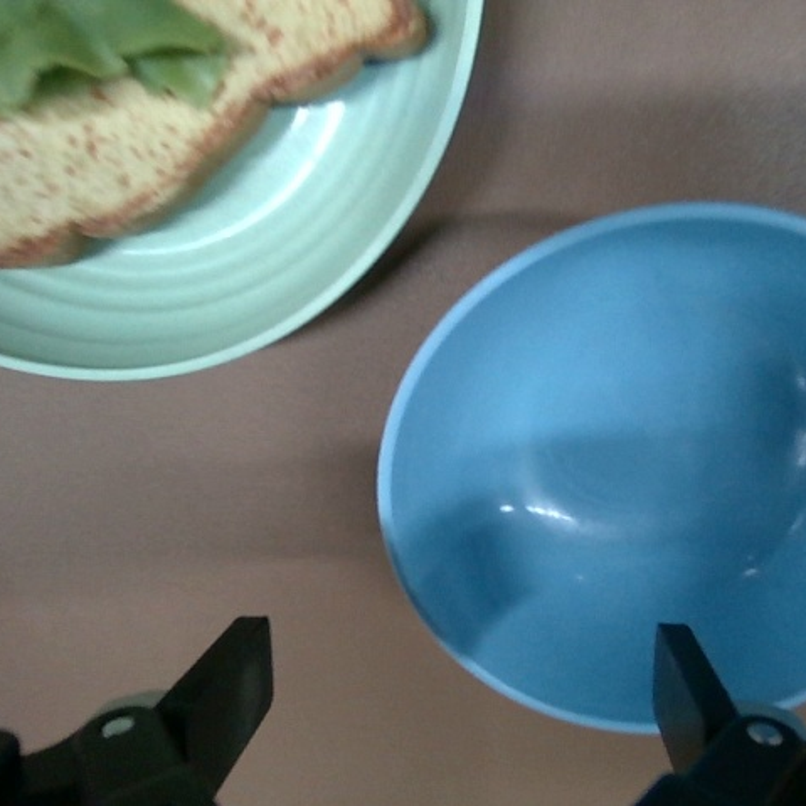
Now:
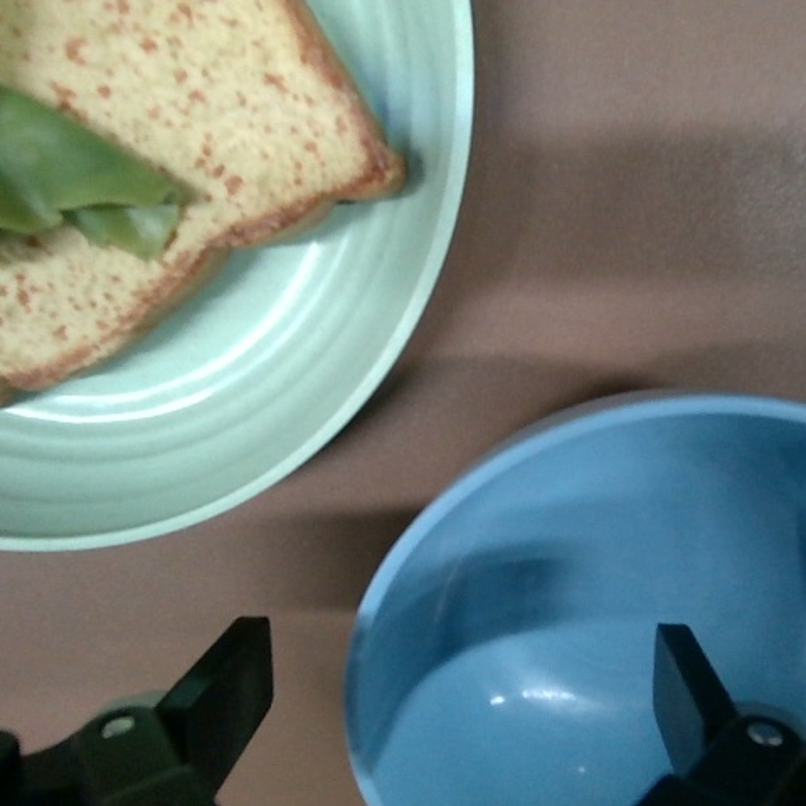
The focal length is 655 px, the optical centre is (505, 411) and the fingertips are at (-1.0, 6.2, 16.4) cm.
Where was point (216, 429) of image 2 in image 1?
[254, 279]
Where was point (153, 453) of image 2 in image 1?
[201, 302]
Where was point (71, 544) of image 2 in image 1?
[131, 375]
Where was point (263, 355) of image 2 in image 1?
[298, 210]
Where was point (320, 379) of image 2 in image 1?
[350, 227]
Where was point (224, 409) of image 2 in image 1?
[261, 260]
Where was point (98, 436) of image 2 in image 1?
[154, 288]
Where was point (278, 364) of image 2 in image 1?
[311, 217]
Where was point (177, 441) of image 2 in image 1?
[220, 291]
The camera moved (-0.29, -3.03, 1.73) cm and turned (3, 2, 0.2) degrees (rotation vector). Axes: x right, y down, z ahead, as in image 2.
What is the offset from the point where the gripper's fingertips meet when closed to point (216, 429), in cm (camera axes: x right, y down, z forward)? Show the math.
In image 1: (254, 279)
Lens distortion: small
Without the rotation = (254, 279) rotated by (-3, -2, -0.2) degrees = (229, 314)
Parallax in y = 314 - 429 = -115 px
Pixels from centre = 314 - 411 = -97 px
Depth = (focal length × move down - pixels from centre × move ahead) / parallax = (655 × (-3.03) - (-97) × 1.73) / (-115) = (-1984.65 - (-167.81)) / (-115) = -1816.84 / (-115) = 15.8 cm
Right of the camera = (x - centre x) × depth / focal length = (216 - 505) × 15.8 / 655 = -7.0 cm
Down from the camera = (y - centre y) × depth / focal length = (429 - 411) × 15.8 / 655 = 0.4 cm
From the fingertips = (right, down, depth) - fingertips = (-7.0, 0.4, 15.8) - (-1.0, 6.2, 16.4) = (-6.0, -5.8, -0.6) cm
Between the fingers? no
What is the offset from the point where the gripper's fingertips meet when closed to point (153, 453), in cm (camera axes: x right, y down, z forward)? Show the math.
In image 1: (201, 302)
Lens distortion: small
Without the rotation = (201, 302) rotated by (-3, -2, -0.2) degrees = (175, 337)
Parallax in y = 337 - 453 = -116 px
Pixels from centre = 337 - 411 = -74 px
Depth = (focal length × move down - pixels from centre × move ahead) / parallax = (655 × (-3.03) - (-74) × 1.73) / (-116) = (-1984.65 - (-128.02)) / (-116) = -1856.63 / (-116) = 16.0 cm
Right of the camera = (x - centre x) × depth / focal length = (153 - 505) × 16.0 / 655 = -8.6 cm
Down from the camera = (y - centre y) × depth / focal length = (453 - 411) × 16.0 / 655 = 1.0 cm
From the fingertips = (right, down, depth) - fingertips = (-8.6, 1.0, 16.0) - (-1.0, 6.2, 16.4) = (-7.6, -5.2, -0.4) cm
Between the fingers? no
